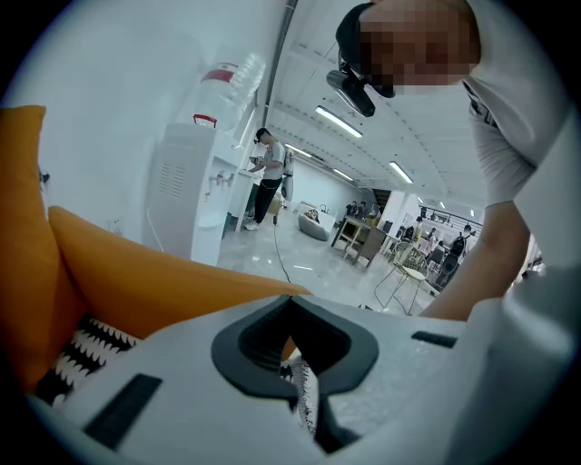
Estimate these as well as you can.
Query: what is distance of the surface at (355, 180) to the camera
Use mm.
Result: 4829 millimetres
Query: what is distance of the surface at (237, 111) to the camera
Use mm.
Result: 557 millimetres
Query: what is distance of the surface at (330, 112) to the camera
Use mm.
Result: 2152 millimetres
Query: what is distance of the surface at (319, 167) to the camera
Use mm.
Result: 4670 millimetres
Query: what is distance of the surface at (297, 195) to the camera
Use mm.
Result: 4743 millimetres
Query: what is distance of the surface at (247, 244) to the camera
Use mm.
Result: 1787 millimetres
